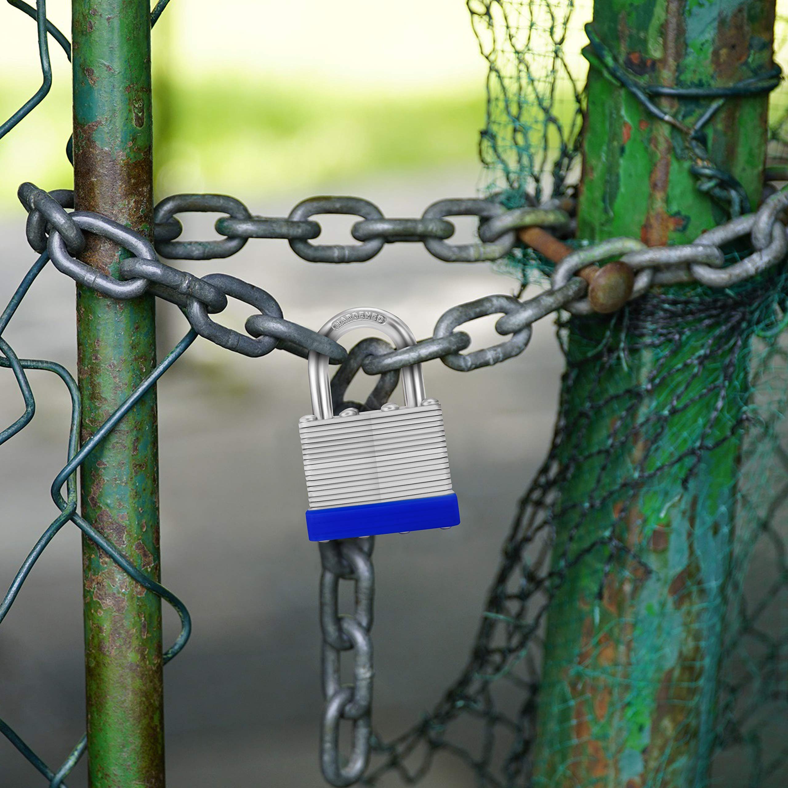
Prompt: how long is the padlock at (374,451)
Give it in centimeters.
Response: Best guess, 6.5 centimeters.

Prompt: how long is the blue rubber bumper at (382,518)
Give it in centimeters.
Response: Best guess, 4.4 centimeters.

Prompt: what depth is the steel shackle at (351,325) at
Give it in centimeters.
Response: It's about 40.6 centimeters away.

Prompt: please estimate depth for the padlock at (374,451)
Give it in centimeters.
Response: Approximately 41.4 centimeters.

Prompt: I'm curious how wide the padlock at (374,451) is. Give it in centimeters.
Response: Somewhere near 4.1 centimeters.

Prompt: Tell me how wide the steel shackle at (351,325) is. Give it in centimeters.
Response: Somewhere near 3.2 centimeters.

